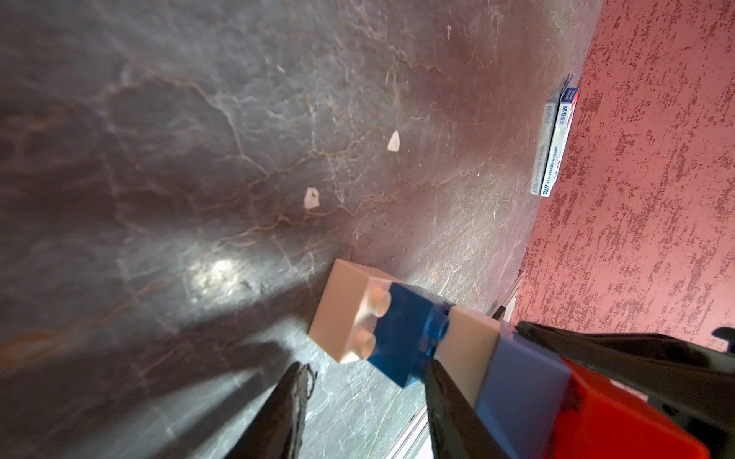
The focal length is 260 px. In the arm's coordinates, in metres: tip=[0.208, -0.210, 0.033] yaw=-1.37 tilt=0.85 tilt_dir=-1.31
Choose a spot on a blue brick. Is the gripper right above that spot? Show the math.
Blue brick: at (412, 327)
Going straight down, the gripper lands at: (349, 361)
Error right in the image ≈ 0.020 m
Error up in the image ≈ 0.011 m
Image right, in the arm's axes = (cos(yaw), sin(yaw)) = (cos(-1.37), sin(-1.37)) = (0.199, -0.980)
Image up, in the arm's axes = (-sin(yaw), cos(yaw)) = (0.980, 0.199)
Move = error right × image right + error up × image up = 0.020 × (0.199, -0.980) + 0.011 × (0.980, 0.199) = (0.015, -0.017) m
Goal = tip + move = (0.208, -0.210) + (0.015, -0.017) = (0.223, -0.227) m
Distance to move = √(0.015² + (-0.017)²) = 0.023 m
Lined up (within 0.02 m)? 0.023 ≥ 0.02, so no
